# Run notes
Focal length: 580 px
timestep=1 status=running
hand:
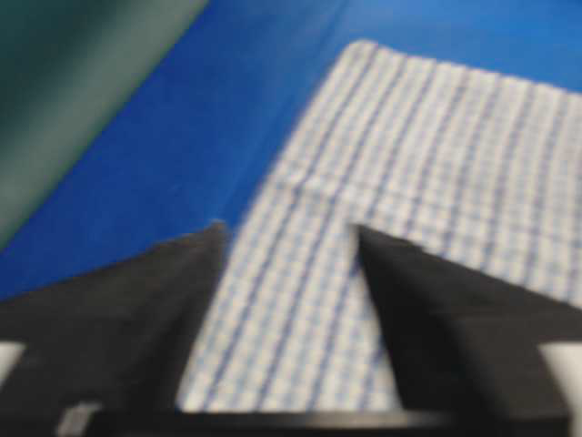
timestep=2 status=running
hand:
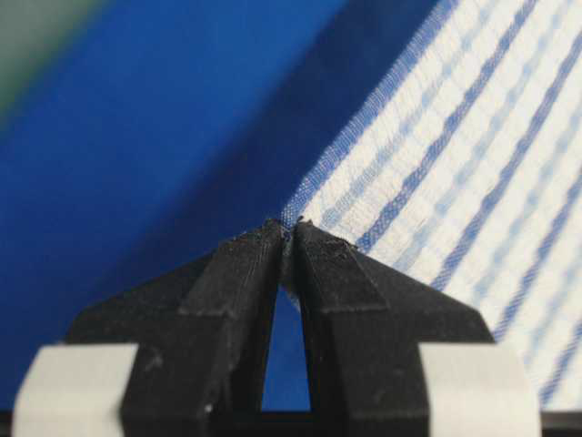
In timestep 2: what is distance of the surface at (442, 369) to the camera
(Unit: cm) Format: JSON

{"estimate_cm": 6.9}

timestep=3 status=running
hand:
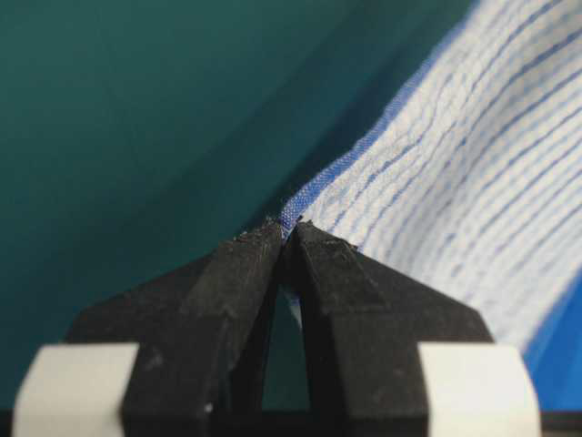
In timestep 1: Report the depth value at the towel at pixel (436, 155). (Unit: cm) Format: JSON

{"estimate_cm": 40.2}

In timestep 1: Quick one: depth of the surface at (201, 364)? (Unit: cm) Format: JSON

{"estimate_cm": 31.1}

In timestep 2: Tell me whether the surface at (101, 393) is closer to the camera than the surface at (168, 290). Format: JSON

{"estimate": true}

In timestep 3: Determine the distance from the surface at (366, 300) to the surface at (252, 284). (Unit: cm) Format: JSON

{"estimate_cm": 2.4}

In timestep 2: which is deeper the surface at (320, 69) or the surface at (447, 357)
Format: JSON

{"estimate": "surface at (320, 69)"}

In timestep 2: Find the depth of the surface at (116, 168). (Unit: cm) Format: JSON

{"estimate_cm": 20.9}

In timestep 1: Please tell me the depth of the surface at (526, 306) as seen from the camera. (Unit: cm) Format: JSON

{"estimate_cm": 9.7}

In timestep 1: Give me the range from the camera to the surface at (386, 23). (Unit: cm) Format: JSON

{"estimate_cm": 50.5}

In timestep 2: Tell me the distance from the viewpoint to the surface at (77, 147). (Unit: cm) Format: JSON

{"estimate_cm": 20.6}

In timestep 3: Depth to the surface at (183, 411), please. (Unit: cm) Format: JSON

{"estimate_cm": 6.9}

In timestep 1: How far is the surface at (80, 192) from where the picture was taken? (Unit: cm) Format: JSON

{"estimate_cm": 38.9}

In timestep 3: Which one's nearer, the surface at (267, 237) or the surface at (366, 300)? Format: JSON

{"estimate": "surface at (366, 300)"}

